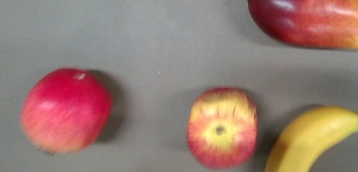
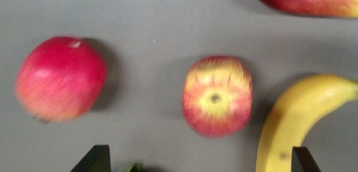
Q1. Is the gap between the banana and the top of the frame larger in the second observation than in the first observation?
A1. no

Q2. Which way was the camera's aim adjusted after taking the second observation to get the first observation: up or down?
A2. up

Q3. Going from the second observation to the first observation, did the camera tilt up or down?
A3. up

